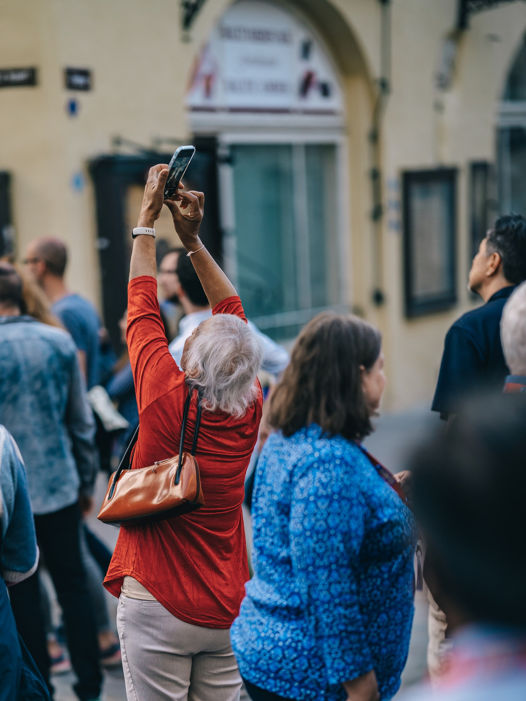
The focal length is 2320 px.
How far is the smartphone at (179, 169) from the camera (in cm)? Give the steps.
Edges: (191, 145), (164, 199)
True span across the line of sight ≈ 15.6 cm
Apparent span = sqrt((191 - 164)^2 + (199 - 145)^2) = 60 px
Distance from the camera = focal length * true span / apparent span = 2320 * 15.6 / 60 = 603.2 cm
